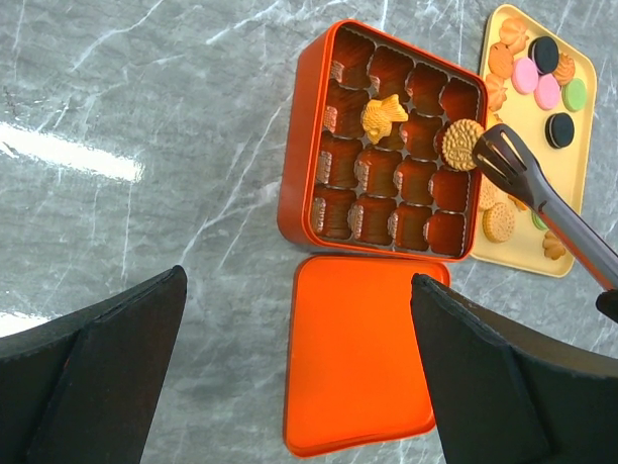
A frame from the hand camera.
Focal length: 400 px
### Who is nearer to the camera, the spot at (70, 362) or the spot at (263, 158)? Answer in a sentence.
Of the spot at (70, 362) and the spot at (263, 158), the lower depth value goes to the spot at (70, 362).

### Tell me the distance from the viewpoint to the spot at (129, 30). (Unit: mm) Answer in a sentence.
The camera depth at the spot at (129, 30) is 298 millimetres.

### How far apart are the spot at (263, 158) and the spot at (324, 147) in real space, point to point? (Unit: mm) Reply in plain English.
Straight-line distance, the spot at (263, 158) to the spot at (324, 147): 55 millimetres.

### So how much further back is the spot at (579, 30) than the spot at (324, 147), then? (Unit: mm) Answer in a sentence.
From the viewpoint, the spot at (579, 30) is farther than the spot at (324, 147) by approximately 202 millimetres.

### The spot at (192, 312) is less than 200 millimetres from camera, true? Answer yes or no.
No

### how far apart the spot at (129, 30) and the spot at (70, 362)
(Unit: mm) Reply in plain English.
Straight-line distance, the spot at (129, 30) to the spot at (70, 362): 295 millimetres.

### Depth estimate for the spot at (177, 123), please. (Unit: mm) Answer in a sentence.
The camera sees the spot at (177, 123) at a depth of 313 millimetres.

